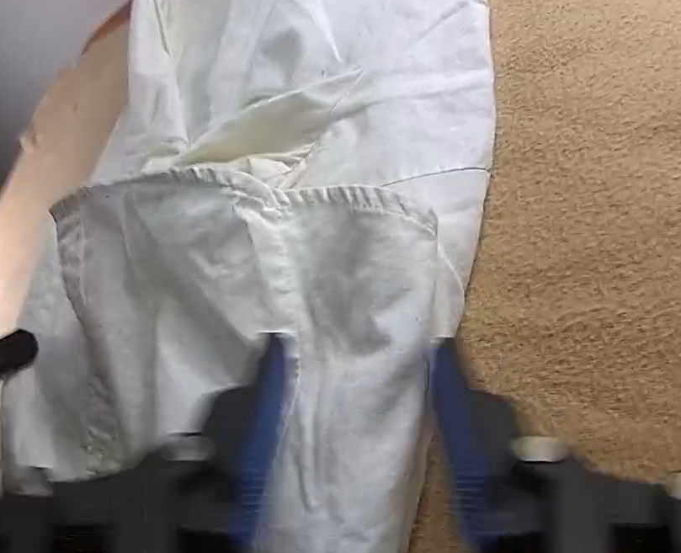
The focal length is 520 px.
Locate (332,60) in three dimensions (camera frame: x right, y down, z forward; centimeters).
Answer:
(-0.3, -8.8, 20.0)

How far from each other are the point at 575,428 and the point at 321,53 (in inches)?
6.77

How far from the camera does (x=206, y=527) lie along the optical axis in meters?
0.07

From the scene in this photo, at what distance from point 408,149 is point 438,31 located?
5.8 centimetres

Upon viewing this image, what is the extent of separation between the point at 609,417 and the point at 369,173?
105 mm

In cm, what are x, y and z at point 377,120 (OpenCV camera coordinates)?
(1.3, -5.4, 17.6)

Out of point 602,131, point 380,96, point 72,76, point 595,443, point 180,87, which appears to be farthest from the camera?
point 72,76

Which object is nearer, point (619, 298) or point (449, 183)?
point (619, 298)

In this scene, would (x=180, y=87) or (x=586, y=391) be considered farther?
(x=180, y=87)

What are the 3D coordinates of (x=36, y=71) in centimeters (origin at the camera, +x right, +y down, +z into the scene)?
(-52.4, -33.6, 72.6)

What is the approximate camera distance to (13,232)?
455 mm

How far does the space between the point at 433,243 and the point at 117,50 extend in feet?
1.44

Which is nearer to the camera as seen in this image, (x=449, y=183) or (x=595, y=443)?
(x=595, y=443)

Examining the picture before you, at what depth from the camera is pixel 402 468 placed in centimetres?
13.5

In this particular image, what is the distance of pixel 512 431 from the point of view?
0.09 metres

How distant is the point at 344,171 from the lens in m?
0.17

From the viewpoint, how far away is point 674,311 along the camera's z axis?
112 millimetres

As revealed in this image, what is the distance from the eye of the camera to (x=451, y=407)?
9.8 centimetres

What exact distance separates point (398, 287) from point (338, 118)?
0.251ft

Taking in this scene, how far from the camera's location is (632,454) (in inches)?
4.18

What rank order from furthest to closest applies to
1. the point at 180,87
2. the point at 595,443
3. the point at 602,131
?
the point at 180,87, the point at 602,131, the point at 595,443

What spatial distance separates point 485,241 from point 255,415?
9.2cm

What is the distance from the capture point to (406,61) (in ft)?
0.60
